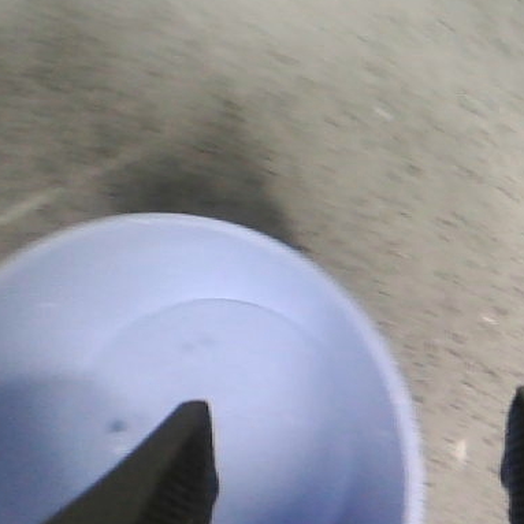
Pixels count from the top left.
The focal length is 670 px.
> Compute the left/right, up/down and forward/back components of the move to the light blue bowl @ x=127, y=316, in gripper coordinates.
Left by 3.4 in, then down by 1.4 in, then forward by 5.0 in.
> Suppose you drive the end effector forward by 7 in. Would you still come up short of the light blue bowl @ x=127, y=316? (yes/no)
No.
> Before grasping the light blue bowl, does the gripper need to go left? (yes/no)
Yes.
